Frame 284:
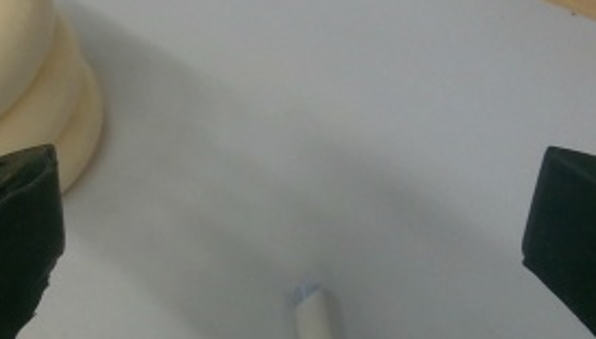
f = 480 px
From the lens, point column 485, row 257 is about 8.6 inches away.
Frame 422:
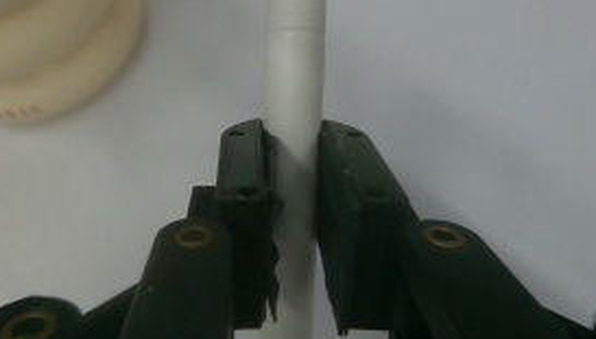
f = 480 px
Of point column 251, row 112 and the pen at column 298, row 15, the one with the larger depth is point column 251, row 112.
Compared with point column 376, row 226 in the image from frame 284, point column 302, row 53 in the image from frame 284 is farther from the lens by 1.5 inches.
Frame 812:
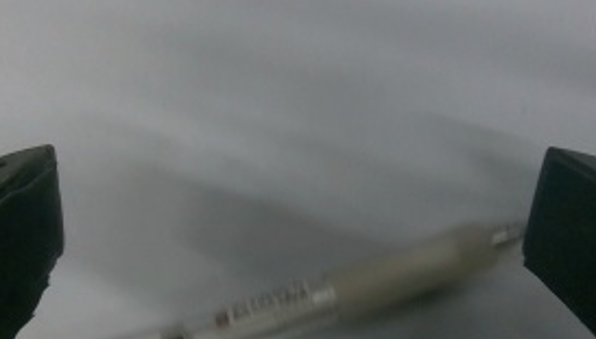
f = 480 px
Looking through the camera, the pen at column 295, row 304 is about 5.0 inches away.
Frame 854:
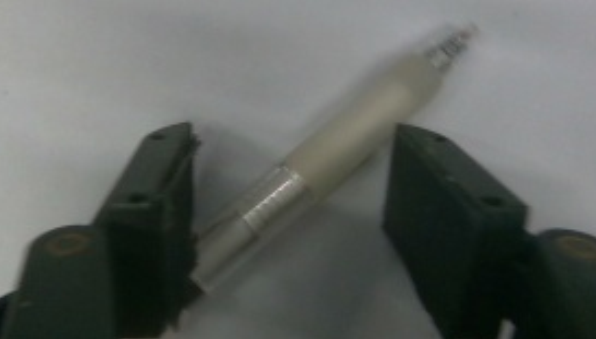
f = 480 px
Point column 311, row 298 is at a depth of 4.3 inches.
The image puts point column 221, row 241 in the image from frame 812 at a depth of 5.1 inches.
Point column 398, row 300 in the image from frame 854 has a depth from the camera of 4.4 inches.
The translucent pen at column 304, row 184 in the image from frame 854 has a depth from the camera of 4.3 inches.
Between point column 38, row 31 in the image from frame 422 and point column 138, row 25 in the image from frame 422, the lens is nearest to point column 38, row 31 in the image from frame 422.
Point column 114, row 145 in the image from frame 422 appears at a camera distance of 7.7 inches.
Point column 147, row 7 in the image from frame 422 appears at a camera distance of 8.5 inches.
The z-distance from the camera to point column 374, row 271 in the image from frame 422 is 3.0 inches.
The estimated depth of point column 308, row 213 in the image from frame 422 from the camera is 3.7 inches.
